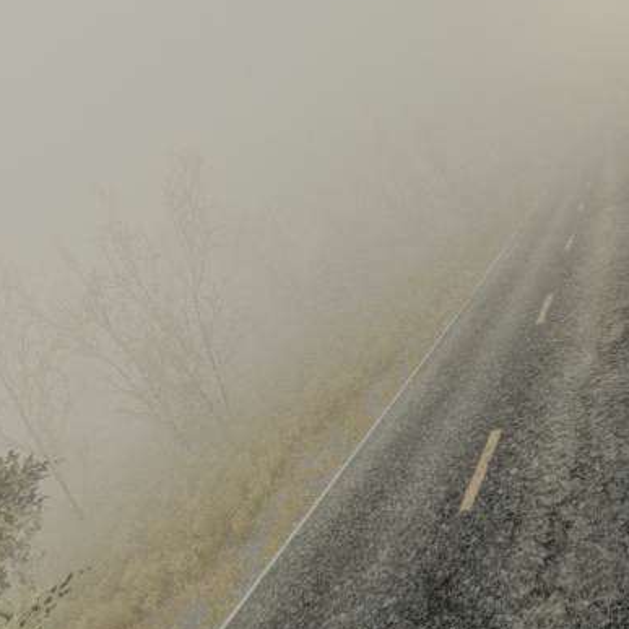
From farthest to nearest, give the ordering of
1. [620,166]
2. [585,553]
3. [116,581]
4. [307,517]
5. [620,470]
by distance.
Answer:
[620,166], [116,581], [307,517], [620,470], [585,553]

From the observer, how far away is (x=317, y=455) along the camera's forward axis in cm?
1268

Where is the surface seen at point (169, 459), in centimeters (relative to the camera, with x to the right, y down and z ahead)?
(-695, 688, 2519)

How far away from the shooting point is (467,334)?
13792 millimetres

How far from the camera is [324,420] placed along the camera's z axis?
14.6m

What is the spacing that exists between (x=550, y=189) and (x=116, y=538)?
32895 millimetres

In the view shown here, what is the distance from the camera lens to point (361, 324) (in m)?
28.1

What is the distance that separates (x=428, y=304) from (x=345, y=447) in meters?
11.6

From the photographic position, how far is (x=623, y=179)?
2119cm

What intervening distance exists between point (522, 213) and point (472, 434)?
28.0 m

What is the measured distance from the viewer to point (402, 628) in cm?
520

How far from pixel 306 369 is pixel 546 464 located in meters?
19.2

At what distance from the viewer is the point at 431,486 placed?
24.3ft

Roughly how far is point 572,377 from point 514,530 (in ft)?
10.5

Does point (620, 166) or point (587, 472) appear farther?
point (620, 166)

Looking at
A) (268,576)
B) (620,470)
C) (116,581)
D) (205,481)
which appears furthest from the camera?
(205,481)

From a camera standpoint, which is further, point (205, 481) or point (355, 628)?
point (205, 481)

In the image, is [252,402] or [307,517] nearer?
[307,517]

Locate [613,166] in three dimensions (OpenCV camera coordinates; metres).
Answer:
(15.19, -7.56, 26.38)

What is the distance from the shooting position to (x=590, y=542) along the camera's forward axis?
4818 millimetres

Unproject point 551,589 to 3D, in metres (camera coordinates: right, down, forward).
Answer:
(2.01, 2.32, 4.59)
